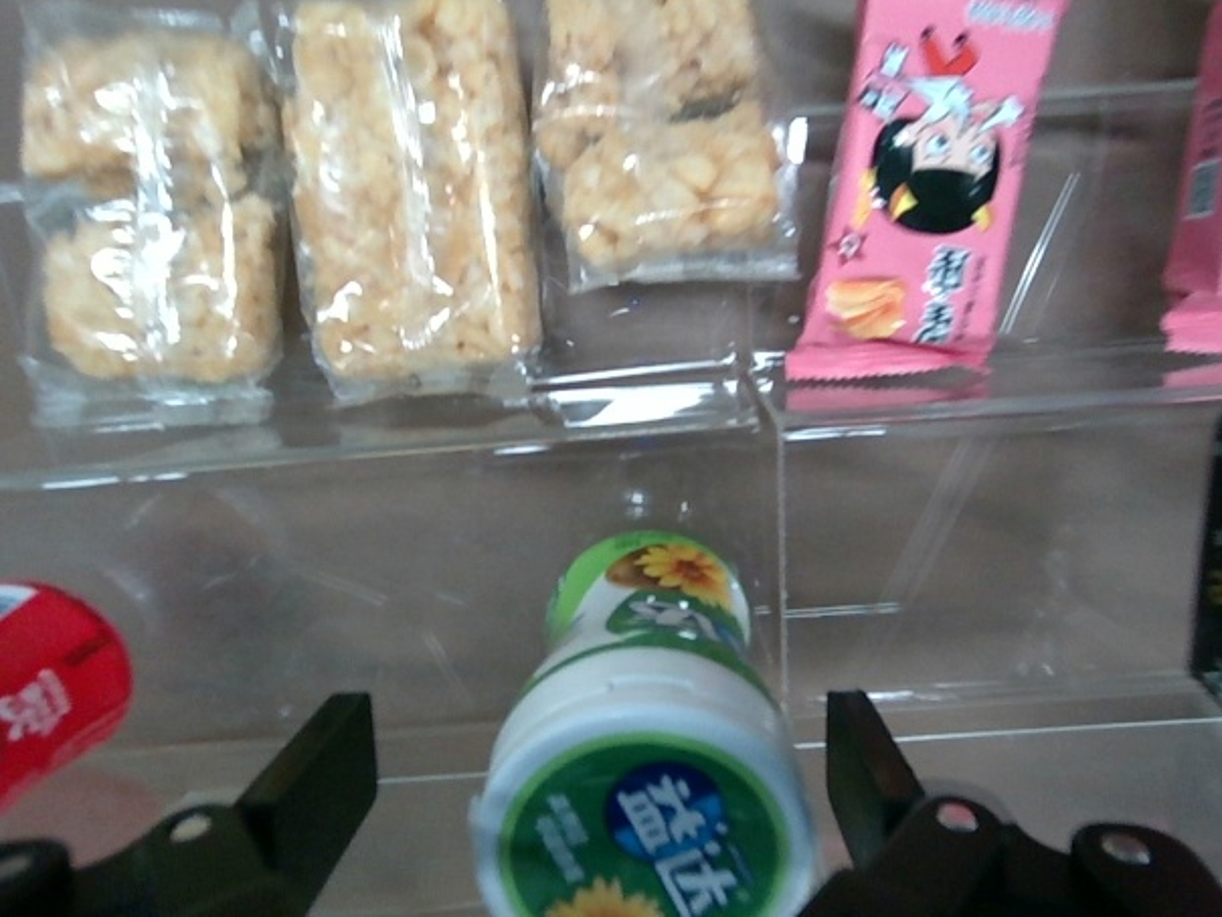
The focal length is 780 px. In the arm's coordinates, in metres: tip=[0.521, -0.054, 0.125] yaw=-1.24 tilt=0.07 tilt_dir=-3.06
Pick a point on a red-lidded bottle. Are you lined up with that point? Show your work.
Red-lidded bottle: at (47, 691)
Where the gripper would land: (607, 700)
Error right in the picture ≈ -0.132 m
Error up in the picture ≈ -0.009 m
Picture right, in the arm's axes = (cos(yaw), sin(yaw)) = (cos(-1.24), sin(-1.24)) = (0.325, -0.946)
Picture up, in the arm's axes = (-sin(yaw), cos(yaw)) = (0.946, 0.325)
Move = error right * picture right + error up * picture up = -0.132 * (0.325, -0.946) + (-0.009) * (0.946, 0.325) = (-0.051, 0.122) m
New position = tip + move = (0.521, -0.054) + (-0.051, 0.122) = (0.470, 0.068) m
Distance to move = sqrt((-0.051)^2 + 0.122^2) = 0.132 m
Lined up (within 0.02 m)? 0.132 >= 0.02, so no
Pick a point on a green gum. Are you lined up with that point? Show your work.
Green gum: at (642, 756)
Where the gripper would land: (607, 700)
Error right in the picture ≈ 0.009 m
Error up in the picture ≈ 0.011 m (as if seen from straight overhead; perspective puts the point's pixel below the landing spot)
Picture right, in the arm's axes = (cos(yaw), sin(yaw)) = (cos(-1.24), sin(-1.24)) = (0.325, -0.946)
Picture up, in the arm's axes = (-sin(yaw), cos(yaw)) = (0.946, 0.325)
Move = error right * picture right + error up * picture up = 0.009 * (0.325, -0.946) + 0.011 * (0.946, 0.325) = (0.013, -0.005) m
New position = tip + move = (0.521, -0.054) + (0.013, -0.005) = (0.534, -0.059) m
Distance to move = sqrt(0.013^2 + (-0.005)^2) = 0.014 m
Lined up (within 0.02 m)? 0.014 < 0.02, so yes
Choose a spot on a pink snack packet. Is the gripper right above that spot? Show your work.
Pink snack packet: at (923, 150)
Where the gripper would land: (607, 700)
Error right in the picture ≈ 0.079 m
Error up in the picture ≈ 0.113 m
Picture right, in the arm's axes = (cos(yaw), sin(yaw)) = (cos(-1.24), sin(-1.24)) = (0.325, -0.946)
Picture up, in the arm's axes = (-sin(yaw), cos(yaw)) = (0.946, 0.325)
Move = error right * picture right + error up * picture up = 0.079 * (0.325, -0.946) + 0.113 * (0.946, 0.325) = (0.133, -0.038) m
New position = tip + move = (0.521, -0.054) + (0.133, -0.038) = (0.654, -0.092) m
Distance to move = sqrt(0.133^2 + (-0.038)^2) = 0.138 m
Lined up (within 0.02 m)? 0.138 >= 0.02, so no
